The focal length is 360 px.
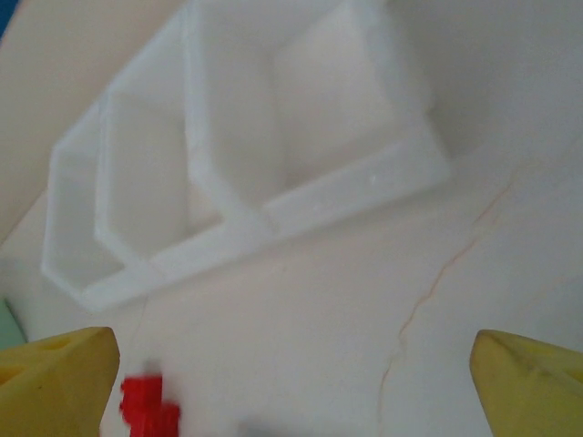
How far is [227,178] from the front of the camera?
0.205 m

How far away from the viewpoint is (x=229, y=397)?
0.265m

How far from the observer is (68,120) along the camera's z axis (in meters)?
0.537

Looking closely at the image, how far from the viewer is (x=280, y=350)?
244 mm

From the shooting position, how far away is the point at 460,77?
0.200 meters

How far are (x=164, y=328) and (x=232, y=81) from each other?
0.227 meters

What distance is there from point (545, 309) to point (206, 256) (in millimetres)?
197

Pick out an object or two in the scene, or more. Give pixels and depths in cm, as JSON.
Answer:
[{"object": "red lego", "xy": [146, 405], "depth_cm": 30.0}, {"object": "tray", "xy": [273, 218], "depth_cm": 20.4}]

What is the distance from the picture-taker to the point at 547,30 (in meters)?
0.177

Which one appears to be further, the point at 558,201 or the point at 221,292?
the point at 221,292

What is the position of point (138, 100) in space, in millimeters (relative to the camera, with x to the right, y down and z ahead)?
(-134, -105, 315)

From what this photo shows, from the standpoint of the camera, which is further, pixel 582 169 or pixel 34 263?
pixel 34 263

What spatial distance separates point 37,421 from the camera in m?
0.067

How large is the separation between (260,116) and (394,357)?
0.590 ft

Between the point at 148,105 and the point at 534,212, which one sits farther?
the point at 148,105

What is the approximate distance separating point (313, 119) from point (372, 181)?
99mm

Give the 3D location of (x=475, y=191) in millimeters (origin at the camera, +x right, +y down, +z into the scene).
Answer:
(96, -14, 184)

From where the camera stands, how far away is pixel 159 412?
0.288 m
